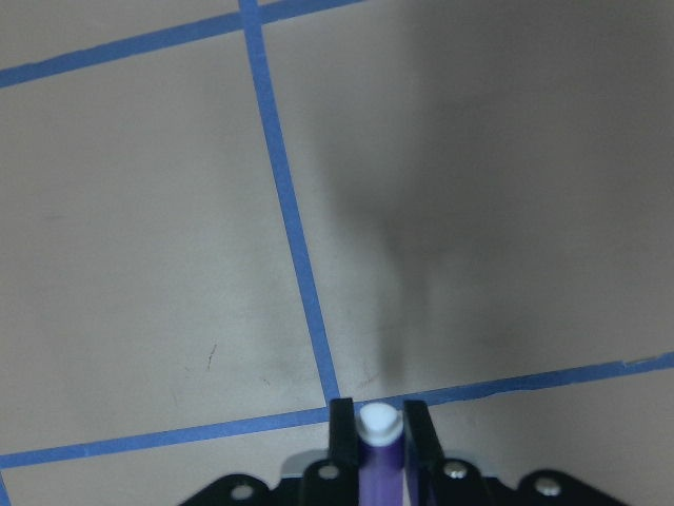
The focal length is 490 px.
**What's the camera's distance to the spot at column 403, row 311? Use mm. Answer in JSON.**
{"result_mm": 296}

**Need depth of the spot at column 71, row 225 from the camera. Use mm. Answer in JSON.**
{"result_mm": 298}

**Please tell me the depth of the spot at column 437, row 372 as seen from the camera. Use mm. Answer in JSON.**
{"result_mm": 301}

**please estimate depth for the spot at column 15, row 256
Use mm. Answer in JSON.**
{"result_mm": 304}

